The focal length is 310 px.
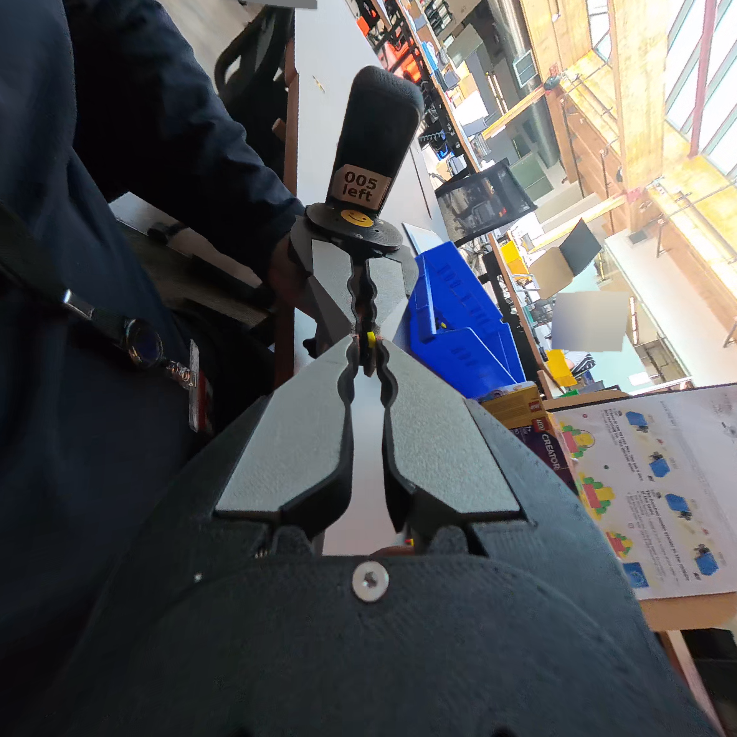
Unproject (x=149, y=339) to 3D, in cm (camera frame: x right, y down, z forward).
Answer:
(-13.2, -1.7, 18.7)

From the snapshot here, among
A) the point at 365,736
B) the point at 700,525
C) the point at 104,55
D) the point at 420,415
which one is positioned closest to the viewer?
the point at 365,736

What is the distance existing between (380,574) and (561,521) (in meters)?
0.04

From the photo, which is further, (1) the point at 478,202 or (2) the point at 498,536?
(1) the point at 478,202

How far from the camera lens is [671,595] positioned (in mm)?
436

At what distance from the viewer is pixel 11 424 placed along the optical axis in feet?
0.40

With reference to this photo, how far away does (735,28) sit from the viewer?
434.0cm

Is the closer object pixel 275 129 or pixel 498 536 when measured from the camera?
pixel 498 536

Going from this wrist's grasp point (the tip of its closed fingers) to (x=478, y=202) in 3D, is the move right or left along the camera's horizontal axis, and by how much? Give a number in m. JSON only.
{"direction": "right", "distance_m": 0.562}

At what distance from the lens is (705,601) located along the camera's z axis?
42.7 cm

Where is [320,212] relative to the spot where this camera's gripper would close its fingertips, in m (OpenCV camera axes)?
(-0.034, -0.099, 0.071)

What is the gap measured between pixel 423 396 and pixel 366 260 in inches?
5.43

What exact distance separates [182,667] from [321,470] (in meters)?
0.04

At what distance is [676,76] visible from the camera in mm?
4807

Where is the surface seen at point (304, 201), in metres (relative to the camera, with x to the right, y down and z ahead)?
(-0.086, -0.224, 0.414)

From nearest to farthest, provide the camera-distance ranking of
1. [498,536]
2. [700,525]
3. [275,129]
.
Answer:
1. [498,536]
2. [700,525]
3. [275,129]

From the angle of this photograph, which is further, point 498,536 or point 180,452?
point 180,452

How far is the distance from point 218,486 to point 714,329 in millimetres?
7034

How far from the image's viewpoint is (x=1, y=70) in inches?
4.76

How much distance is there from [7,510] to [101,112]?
0.891 feet

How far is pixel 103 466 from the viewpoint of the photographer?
0.16 meters

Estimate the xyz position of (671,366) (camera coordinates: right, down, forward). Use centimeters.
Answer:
(466.1, -2.7, 475.0)

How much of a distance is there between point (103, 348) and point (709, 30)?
732.8 centimetres

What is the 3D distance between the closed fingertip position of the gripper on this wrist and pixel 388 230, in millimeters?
130

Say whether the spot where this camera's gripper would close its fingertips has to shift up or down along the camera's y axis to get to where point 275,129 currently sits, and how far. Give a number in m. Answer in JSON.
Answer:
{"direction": "up", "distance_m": 0.427}

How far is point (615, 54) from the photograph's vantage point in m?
4.44

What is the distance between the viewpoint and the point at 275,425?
3.35 inches
